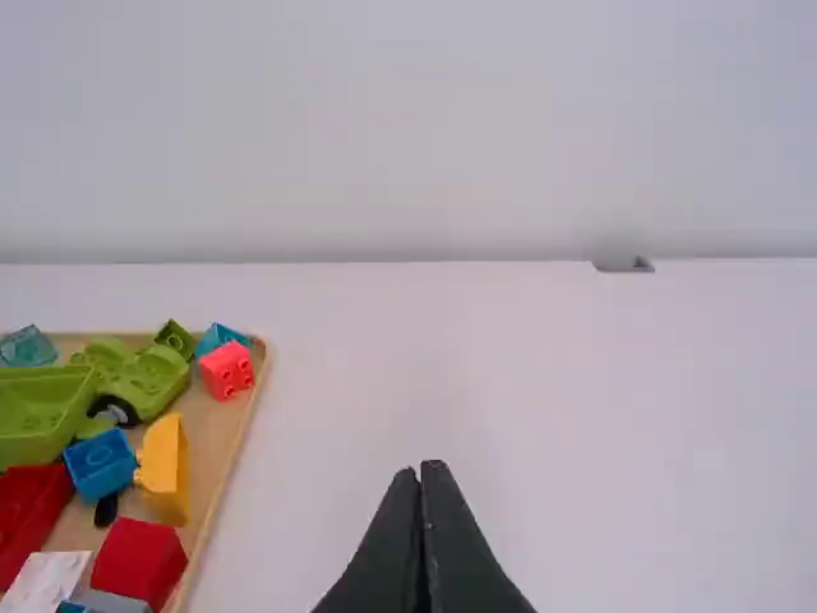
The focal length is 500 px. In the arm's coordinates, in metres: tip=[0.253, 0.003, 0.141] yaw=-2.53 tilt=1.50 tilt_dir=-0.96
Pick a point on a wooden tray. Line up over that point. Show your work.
Wooden tray: at (221, 441)
Where the gripper would land: below the picture
Offset right in the picture ≈ -0.137 m
Offset up in the picture ≈ 0.185 m
Picture right, in the arm's axes = (cos(yaw), sin(yaw)) = (cos(-2.53), sin(-2.53)) = (-0.819, -0.574)
Picture up, in the arm's axes = (-sin(yaw), cos(yaw)) = (0.574, -0.819)
Move = offset right * picture right + offset up * picture up = -0.137 * (-0.819, -0.574) + 0.185 * (0.574, -0.819) = (0.218, -0.073) m
Goal = tip + move = (0.253, 0.003) + (0.218, -0.073) = (0.471, -0.070) m
Length of the move = sqrt(0.218^2 + (-0.073)^2) = 0.230 m
Already lined up (within 0.02 m)? 0.230 >= 0.02, so no
